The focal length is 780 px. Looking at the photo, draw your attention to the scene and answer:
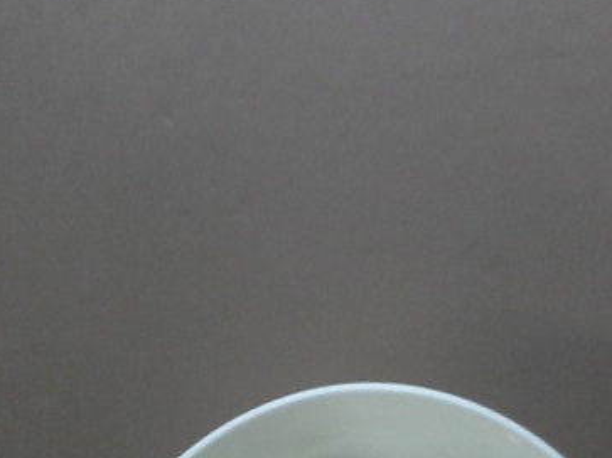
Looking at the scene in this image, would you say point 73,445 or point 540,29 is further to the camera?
point 540,29

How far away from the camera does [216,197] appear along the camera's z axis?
221 millimetres

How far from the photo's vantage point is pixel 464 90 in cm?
23.4

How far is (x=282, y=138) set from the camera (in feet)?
0.75

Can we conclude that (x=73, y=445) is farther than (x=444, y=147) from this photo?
No

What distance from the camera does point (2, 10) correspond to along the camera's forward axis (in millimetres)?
236

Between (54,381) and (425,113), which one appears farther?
(425,113)

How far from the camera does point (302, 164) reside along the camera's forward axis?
0.740ft

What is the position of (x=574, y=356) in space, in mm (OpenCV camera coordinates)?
(73, 35, 213)

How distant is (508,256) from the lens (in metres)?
0.22

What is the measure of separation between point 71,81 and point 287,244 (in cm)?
8.0

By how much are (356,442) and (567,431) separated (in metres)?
0.06

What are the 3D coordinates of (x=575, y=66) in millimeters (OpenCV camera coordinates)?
(82, -50, 238)

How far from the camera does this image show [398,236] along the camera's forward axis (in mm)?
221

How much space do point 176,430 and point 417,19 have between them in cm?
14.0

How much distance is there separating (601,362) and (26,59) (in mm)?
185

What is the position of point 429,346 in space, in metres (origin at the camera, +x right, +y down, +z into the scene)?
(0.033, 0.032, 0.213)

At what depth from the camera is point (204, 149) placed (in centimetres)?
22.6

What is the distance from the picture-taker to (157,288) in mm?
213

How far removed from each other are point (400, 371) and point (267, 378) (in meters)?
0.04

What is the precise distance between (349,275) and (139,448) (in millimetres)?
72
